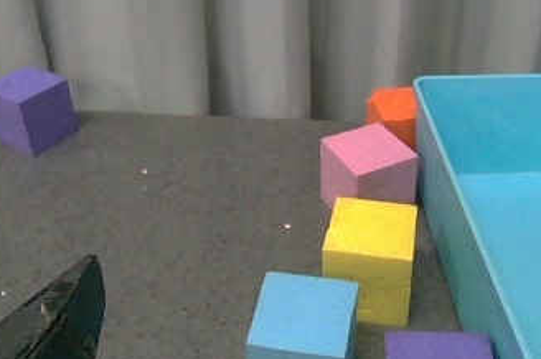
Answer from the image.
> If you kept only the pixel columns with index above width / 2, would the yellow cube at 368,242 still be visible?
yes
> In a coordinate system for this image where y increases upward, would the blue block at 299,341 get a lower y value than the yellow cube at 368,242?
yes
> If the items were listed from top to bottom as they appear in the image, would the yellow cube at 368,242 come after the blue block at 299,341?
no
